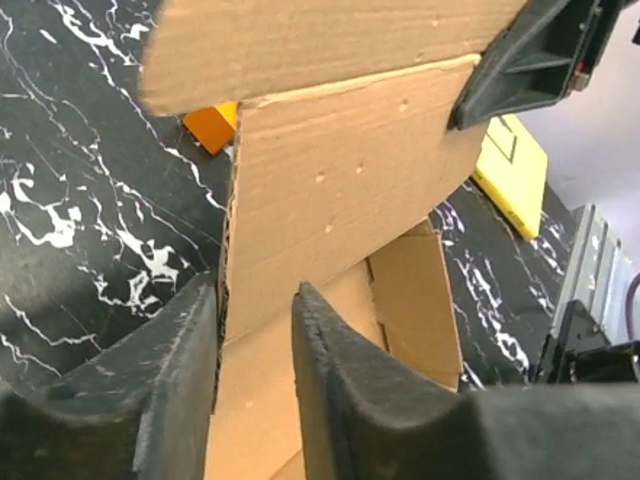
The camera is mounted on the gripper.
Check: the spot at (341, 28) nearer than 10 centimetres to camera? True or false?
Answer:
false
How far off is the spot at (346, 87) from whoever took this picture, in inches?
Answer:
7.4 inches
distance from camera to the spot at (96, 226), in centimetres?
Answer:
27.6 centimetres
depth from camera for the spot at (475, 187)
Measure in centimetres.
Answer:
56.5 centimetres
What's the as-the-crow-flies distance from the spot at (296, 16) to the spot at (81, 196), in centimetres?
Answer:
17.4 centimetres
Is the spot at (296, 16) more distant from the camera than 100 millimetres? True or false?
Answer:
true
